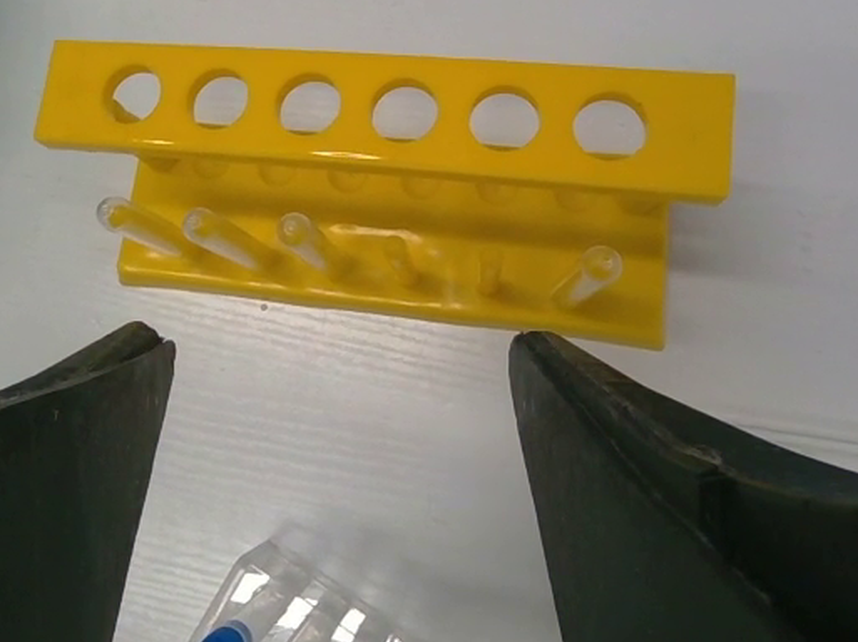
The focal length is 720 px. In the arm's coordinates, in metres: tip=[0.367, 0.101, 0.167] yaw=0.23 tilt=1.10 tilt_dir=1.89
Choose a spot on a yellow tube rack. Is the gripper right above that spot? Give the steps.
Yellow tube rack: pixel (440, 228)
Going straight down, the gripper lands at: (408, 376)
Offset right in the picture ≈ 0.016 m
Offset up in the picture ≈ 0.060 m
Picture right, in the arm's axes = (cos(yaw), sin(yaw)) = (cos(0.23), sin(0.23)) = (0.974, 0.228)
Picture up, in the arm's axes = (-sin(yaw), cos(yaw)) = (-0.228, 0.974)
Move = offset right · picture right + offset up · picture up = 0.016 · (0.974, 0.228) + 0.060 · (-0.228, 0.974) = (0.002, 0.062) m
Goal = tip + move = (0.367, 0.101) + (0.002, 0.062) = (0.369, 0.163) m
Length of the move = √(0.002² + 0.062²) = 0.062 m
Lined up (within 0.02 m)? 0.062 ≥ 0.02, so no
